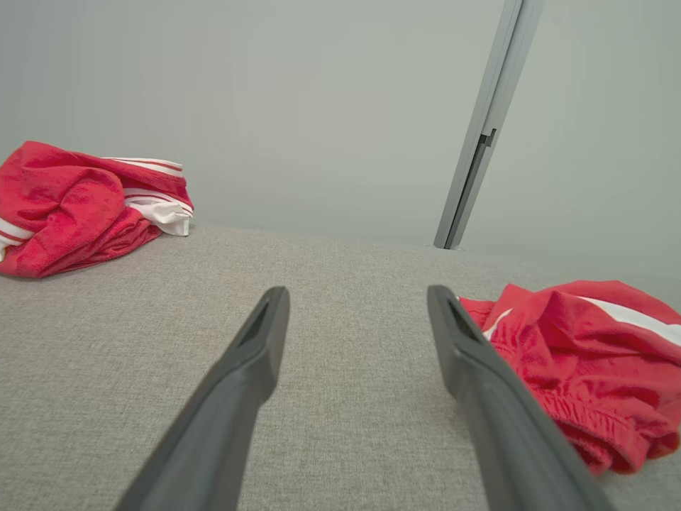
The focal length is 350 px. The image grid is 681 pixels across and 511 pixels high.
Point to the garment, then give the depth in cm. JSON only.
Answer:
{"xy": [594, 355], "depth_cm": 21.5}

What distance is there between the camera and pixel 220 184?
0.67m

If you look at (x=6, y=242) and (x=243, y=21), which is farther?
(x=243, y=21)

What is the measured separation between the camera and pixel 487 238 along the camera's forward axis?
0.76 meters

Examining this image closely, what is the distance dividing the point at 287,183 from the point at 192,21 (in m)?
0.29

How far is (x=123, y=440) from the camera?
187 mm

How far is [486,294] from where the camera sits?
0.35 metres

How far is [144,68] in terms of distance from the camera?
0.56 metres

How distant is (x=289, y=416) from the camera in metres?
0.21

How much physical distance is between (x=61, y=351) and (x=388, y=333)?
0.724 feet

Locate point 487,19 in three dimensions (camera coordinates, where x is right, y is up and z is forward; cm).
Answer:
(24.2, 39.1, 54.6)

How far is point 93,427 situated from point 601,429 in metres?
0.26

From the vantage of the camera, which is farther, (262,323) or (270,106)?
(270,106)

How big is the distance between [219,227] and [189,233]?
3.6 cm

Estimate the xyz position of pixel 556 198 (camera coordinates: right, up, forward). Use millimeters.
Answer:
(458, 122, 714)

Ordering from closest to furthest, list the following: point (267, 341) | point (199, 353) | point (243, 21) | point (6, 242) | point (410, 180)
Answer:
1. point (267, 341)
2. point (199, 353)
3. point (6, 242)
4. point (243, 21)
5. point (410, 180)

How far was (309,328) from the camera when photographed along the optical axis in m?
0.27

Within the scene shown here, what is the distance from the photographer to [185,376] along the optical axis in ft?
0.74
